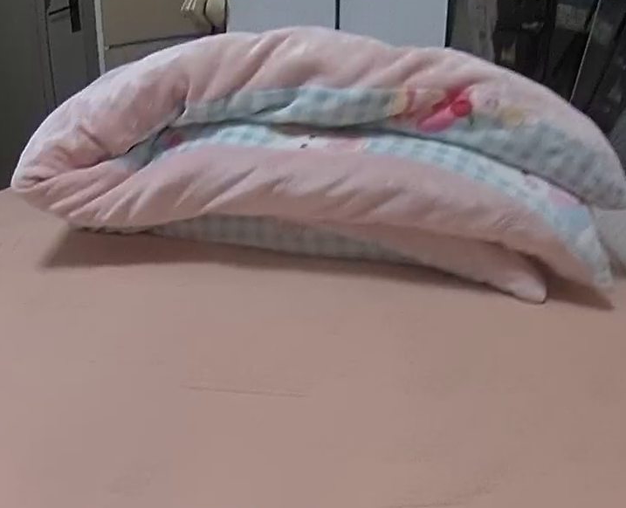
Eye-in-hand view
For point column 5, row 12 versus the folded pink quilt at column 324, row 154, the deeper object is point column 5, row 12.
Point column 154, row 115 appears at a camera distance of 28.6 in.
The picture puts point column 338, row 332 at a depth of 24.4 in.
The distance from the camera to point column 217, row 263 is 30.7 in.
